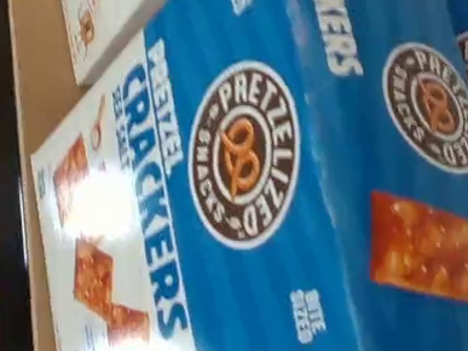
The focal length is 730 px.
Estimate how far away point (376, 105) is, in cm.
19.9
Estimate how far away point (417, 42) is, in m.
0.219
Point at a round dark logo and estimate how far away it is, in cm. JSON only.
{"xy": [244, 136], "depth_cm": 22.0}
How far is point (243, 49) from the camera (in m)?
0.222
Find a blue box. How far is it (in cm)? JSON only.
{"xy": [272, 194], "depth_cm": 20.7}
